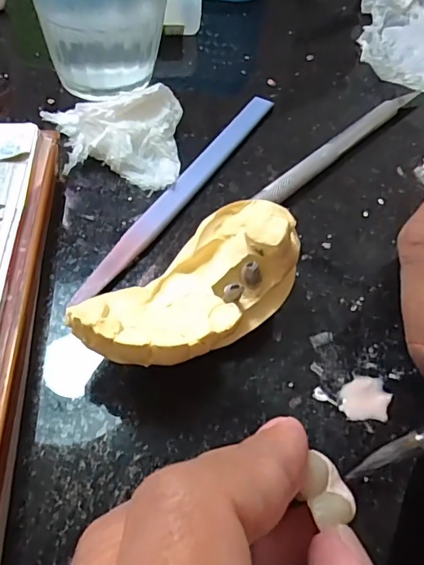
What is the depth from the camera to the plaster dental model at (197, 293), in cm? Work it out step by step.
Edge pixels: (93, 351), (294, 218)
True span across the line of sight ≈ 6.7 cm
Span in the image = √((294 - 93)² + (351 - 218)²) = 241 px
Focal length ≈ 470 px
Distance from the camera = focal length × true span / span in the image = 470 × 6.7 / 241 = 13.1 cm
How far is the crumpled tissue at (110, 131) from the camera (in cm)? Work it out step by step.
Edge pixels: (39, 113), (182, 113)
True span across the line of sight ≈ 5.7 cm
Span in the image = 182 - 39 = 143 px
Distance from the camera = focal length × true span / span in the image = 470 × 5.7 / 143 = 18.7 cm
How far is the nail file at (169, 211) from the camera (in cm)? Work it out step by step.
Edge pixels: (266, 99), (73, 305)
True span across the line of sight ≈ 10.8 cm
Span in the image = √((266 - 73)² + (305 - 99)²) = 282 px
Distance from the camera = focal length × true span / span in the image = 470 × 10.8 / 282 = 18.0 cm
